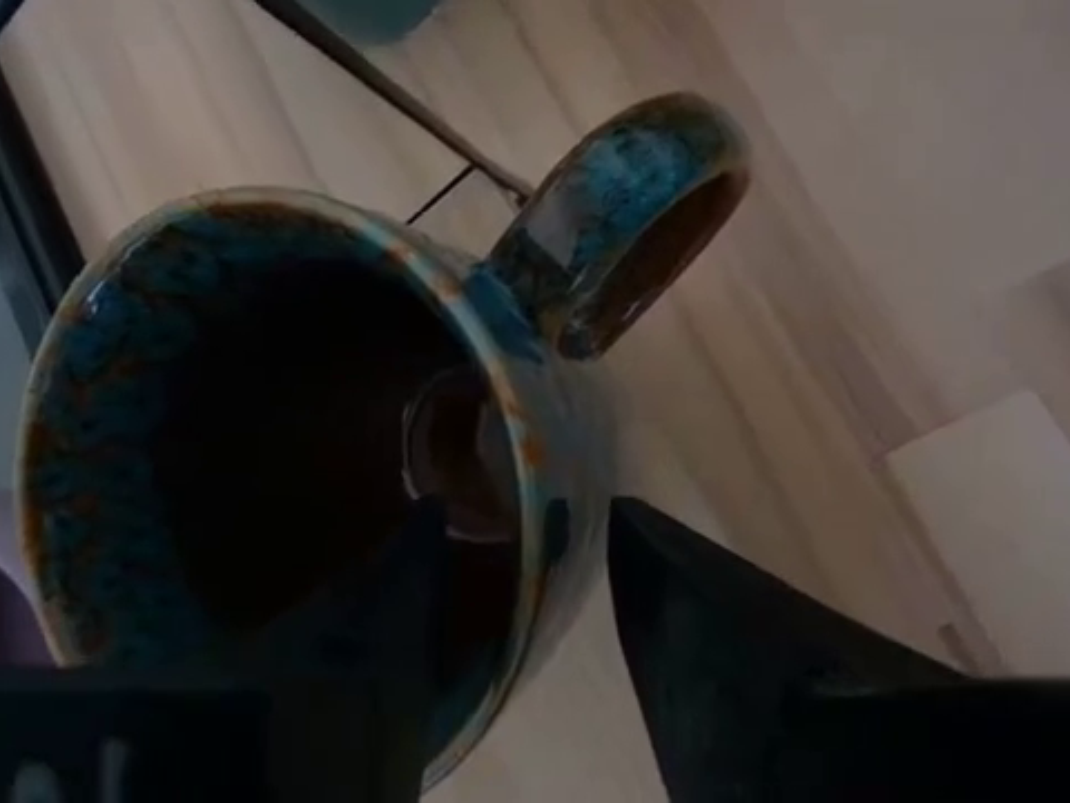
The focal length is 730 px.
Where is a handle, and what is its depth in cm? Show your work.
Position in the image: (636, 199)
Edges: (526, 314), (721, 112)
Size in the image = sqrt((721 - 526)**2 + (314 - 112)**2) = 281 px
Real size ~ 4.0 cm
Depth = focal length * real size / size in the image = 730 * 4.0 / 281 = 10.4 cm
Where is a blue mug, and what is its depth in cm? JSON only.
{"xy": [538, 304], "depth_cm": 10.4}
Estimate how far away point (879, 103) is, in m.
0.21
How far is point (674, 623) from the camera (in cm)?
8.2
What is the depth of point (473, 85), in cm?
26.0
